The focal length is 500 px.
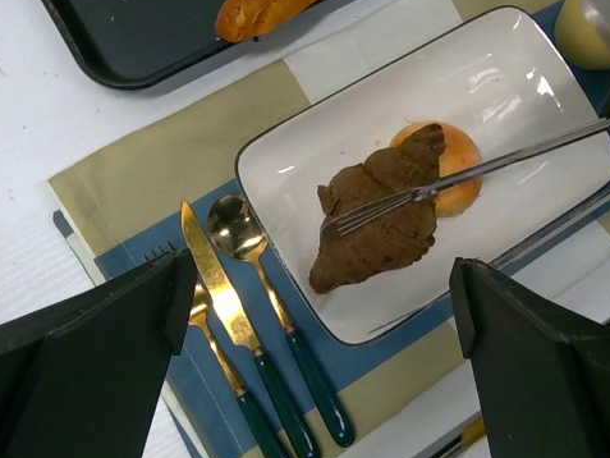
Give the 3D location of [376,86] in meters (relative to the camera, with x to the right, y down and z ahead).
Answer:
(0.051, -0.101, 0.351)

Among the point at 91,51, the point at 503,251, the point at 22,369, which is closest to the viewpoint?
the point at 22,369

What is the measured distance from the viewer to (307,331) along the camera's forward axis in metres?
0.346

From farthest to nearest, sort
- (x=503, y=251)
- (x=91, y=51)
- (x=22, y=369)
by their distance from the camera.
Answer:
(x=91, y=51) → (x=503, y=251) → (x=22, y=369)

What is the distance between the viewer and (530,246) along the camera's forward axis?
0.349 meters

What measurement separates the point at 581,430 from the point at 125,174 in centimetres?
32.4

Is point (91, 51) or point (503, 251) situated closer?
point (503, 251)

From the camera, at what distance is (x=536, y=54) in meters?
0.355

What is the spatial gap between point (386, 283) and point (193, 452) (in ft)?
0.549

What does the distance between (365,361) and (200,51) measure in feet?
0.801

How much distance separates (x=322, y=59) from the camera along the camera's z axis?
36.0 centimetres

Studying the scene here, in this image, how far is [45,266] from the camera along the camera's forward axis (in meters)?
0.342

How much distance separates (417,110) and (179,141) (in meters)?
0.170

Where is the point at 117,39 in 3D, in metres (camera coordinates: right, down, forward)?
(-0.134, -0.136, 0.362)

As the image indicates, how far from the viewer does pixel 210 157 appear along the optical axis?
1.153ft

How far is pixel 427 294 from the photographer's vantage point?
0.333m

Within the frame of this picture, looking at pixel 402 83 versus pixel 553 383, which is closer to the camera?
pixel 553 383

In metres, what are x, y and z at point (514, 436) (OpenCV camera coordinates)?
(0.044, 0.043, 0.103)

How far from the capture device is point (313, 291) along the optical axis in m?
0.324

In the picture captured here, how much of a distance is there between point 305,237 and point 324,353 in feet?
0.264

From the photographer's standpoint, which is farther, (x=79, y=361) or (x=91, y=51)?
(x=91, y=51)

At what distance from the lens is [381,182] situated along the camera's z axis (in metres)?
0.277
